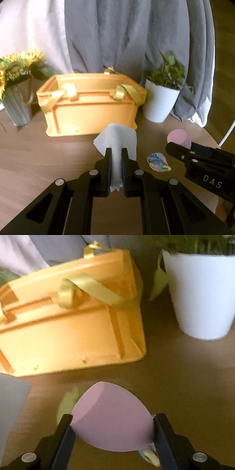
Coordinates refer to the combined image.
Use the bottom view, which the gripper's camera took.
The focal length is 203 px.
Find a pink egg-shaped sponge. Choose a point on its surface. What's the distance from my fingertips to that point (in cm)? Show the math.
Where the fingertips would meet: pixel (114, 419), depth ≈ 12.9 cm
Pink egg-shaped sponge: pixel (112, 422), depth ≈ 9.7 cm
Ahead = object depth - fingertip depth = 9.7 - 12.9 = -3.2 cm
Right of the fingertips ≈ -0.2 cm
Down from the fingertips ≈ -0.7 cm
Total distance = √(ahead² + right² + down²) = √((-3.2)² + (-0.2)² + (-0.7)²) = 3.3 cm
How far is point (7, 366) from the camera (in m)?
0.342
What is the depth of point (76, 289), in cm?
23.5
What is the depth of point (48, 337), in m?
0.301
